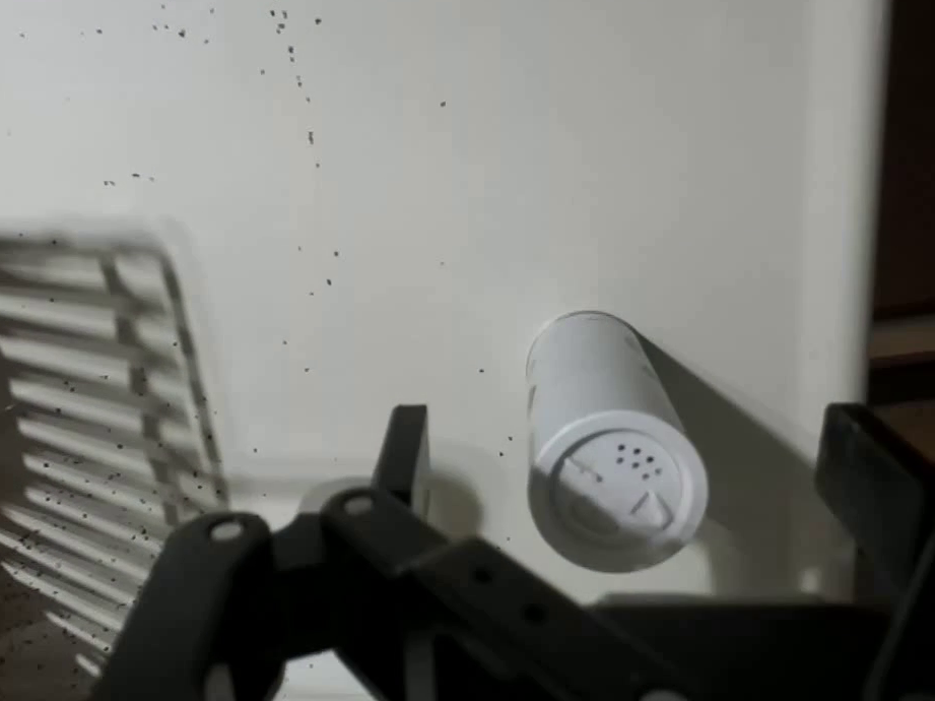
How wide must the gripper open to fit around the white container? 0.036 m
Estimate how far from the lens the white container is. 0.172 m
